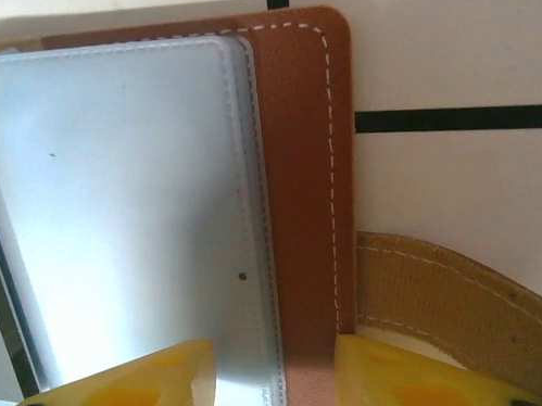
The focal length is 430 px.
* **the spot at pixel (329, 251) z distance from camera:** 0.082 metres
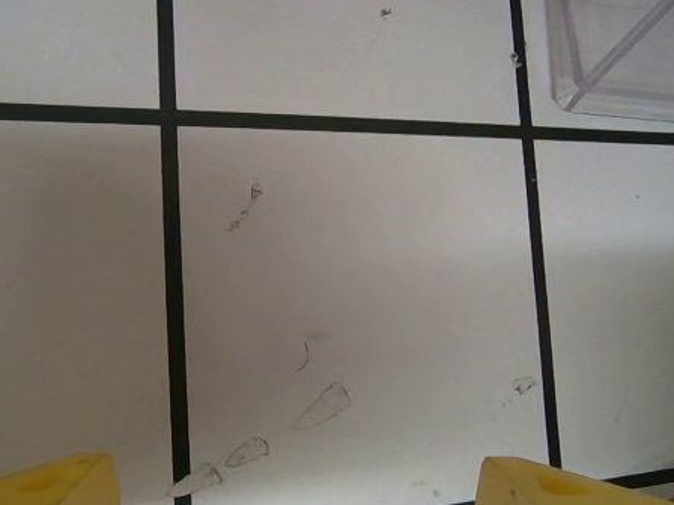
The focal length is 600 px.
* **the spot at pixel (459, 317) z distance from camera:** 0.159 metres
